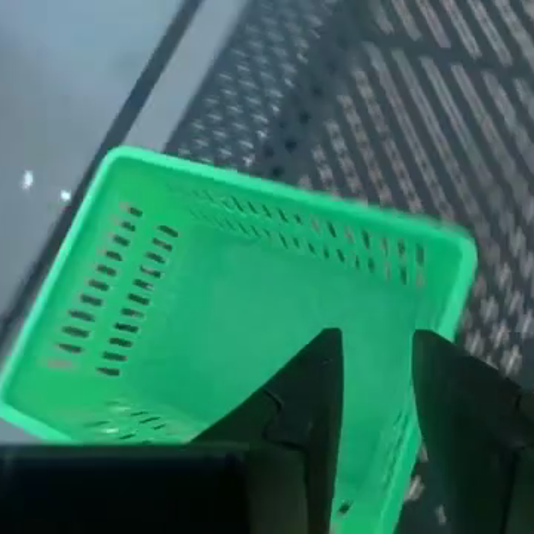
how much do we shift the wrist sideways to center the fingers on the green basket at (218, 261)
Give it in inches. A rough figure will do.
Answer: left: 3
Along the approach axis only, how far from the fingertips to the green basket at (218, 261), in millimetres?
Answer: 125
